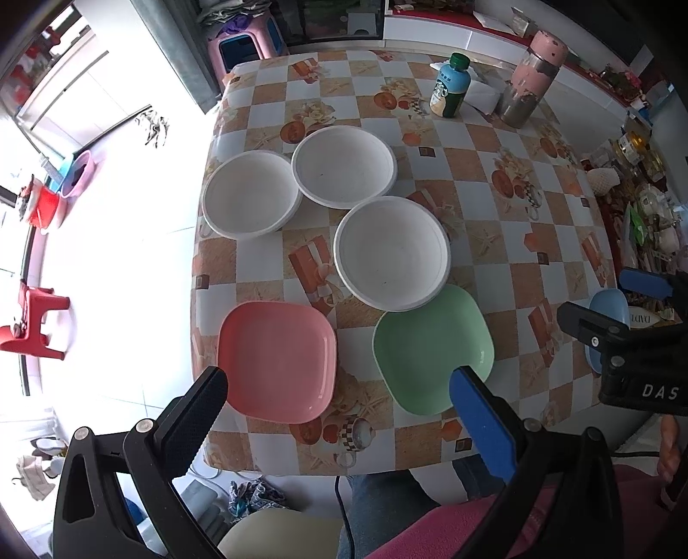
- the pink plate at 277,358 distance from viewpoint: 29.7 centimetres.
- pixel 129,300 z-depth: 91.8 centimetres.
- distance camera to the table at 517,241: 31.7 centimetres.
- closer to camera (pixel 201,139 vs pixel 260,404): Pixel 260,404.
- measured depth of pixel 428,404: 28.2 centimetres.
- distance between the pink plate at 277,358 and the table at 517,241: 36.2 centimetres.
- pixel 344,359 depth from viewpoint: 30.2 centimetres.
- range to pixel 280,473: 27.7 centimetres.
